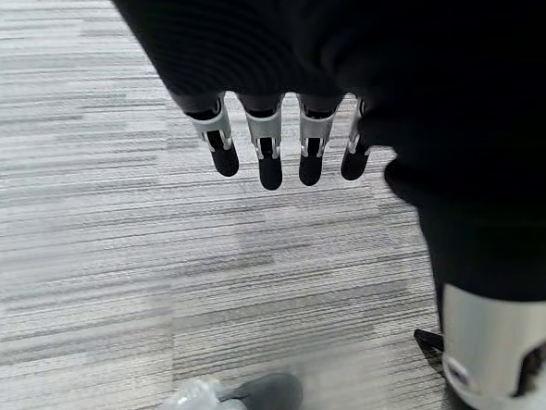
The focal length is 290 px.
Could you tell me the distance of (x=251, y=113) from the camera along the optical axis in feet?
0.444

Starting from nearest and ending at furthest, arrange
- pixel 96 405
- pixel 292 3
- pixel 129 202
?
pixel 292 3 → pixel 96 405 → pixel 129 202

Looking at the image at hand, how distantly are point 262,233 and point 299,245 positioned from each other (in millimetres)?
86

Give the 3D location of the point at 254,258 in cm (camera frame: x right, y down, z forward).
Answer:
(-4.0, 11.4, 60.5)

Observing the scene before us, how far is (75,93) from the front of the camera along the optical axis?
2.591 ft

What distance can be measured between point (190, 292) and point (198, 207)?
18.7 cm

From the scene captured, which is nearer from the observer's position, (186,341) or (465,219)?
(465,219)

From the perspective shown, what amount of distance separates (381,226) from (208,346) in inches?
17.76

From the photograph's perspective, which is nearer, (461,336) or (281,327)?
(461,336)

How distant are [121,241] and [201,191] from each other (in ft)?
0.634

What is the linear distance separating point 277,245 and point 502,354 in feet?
1.851

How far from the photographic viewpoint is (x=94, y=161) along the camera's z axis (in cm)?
69.1

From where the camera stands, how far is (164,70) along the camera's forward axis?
82mm

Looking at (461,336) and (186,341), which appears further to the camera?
(186,341)

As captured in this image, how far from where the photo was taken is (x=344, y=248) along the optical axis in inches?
24.89

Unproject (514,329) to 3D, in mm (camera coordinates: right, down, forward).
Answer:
(54, 28, 61)

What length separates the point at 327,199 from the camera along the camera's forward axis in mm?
692

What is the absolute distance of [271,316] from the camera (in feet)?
1.819

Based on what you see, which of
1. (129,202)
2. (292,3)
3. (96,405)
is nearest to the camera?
(292,3)

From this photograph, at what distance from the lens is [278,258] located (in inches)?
24.00

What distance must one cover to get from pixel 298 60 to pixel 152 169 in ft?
2.248

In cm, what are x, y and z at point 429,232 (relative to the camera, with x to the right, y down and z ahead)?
(3.8, 0.7, 6.9)

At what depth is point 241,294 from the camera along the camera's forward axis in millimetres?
569
